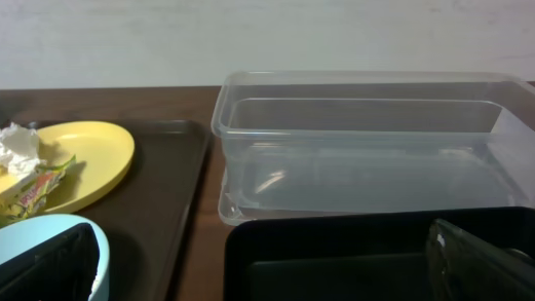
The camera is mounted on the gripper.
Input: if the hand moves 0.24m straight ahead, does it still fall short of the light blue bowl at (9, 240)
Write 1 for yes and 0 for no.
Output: 0
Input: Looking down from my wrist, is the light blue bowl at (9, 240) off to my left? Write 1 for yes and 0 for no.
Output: 1
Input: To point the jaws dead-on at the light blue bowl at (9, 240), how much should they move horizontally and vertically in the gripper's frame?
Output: left: 0.191m and down: 0.114m
